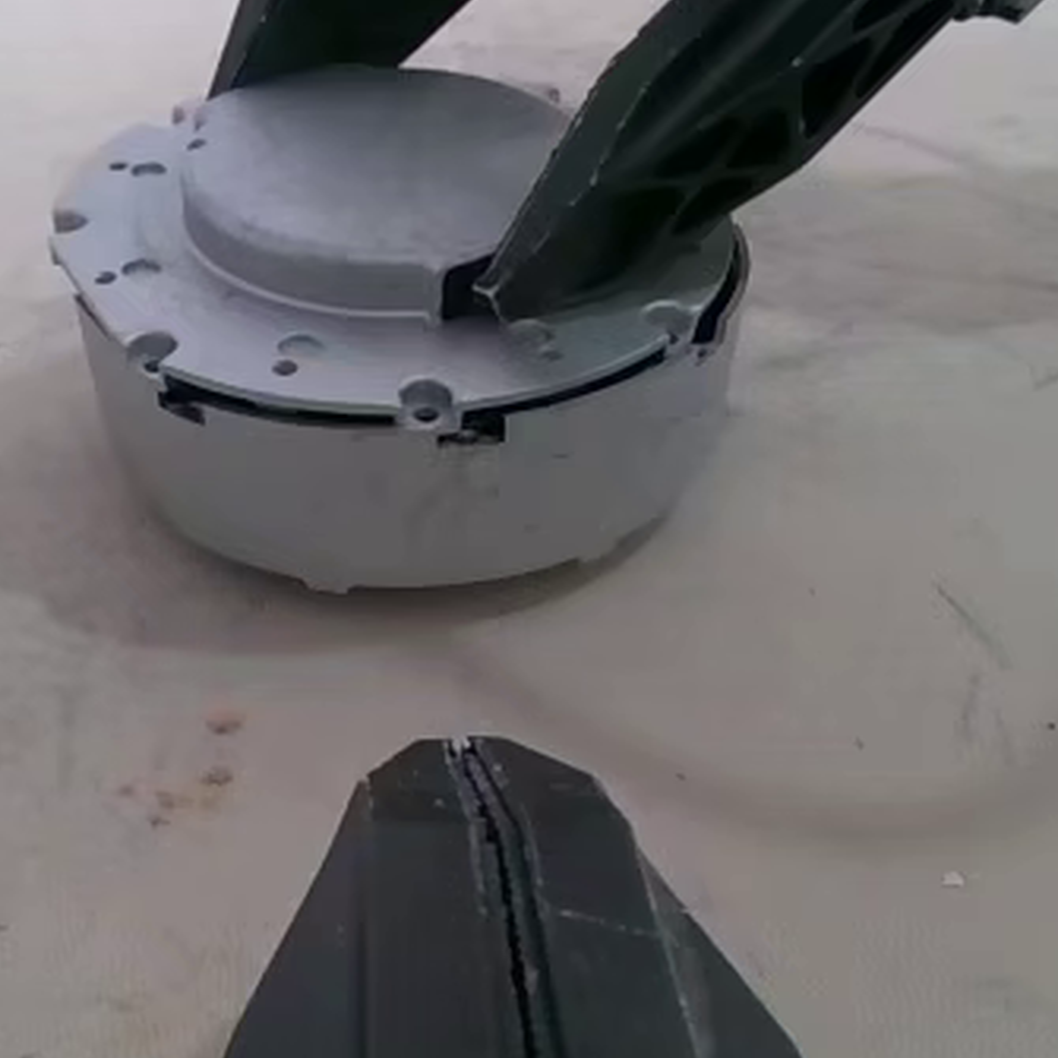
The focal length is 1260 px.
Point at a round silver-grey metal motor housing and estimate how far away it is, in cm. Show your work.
Position in the image: (266, 251)
Endpoints: (84, 338), (734, 313)
Span in the image = √((734 − 84)² + (338 − 313)²) = 650 px
Physical span ≈ 7.9 cm
Distance from the camera = focal length × physical span ÷ span in the image = 1260 × 7.9 ÷ 650 = 15.3 cm
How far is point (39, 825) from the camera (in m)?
0.143
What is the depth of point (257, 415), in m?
0.141
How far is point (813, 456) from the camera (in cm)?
17.8
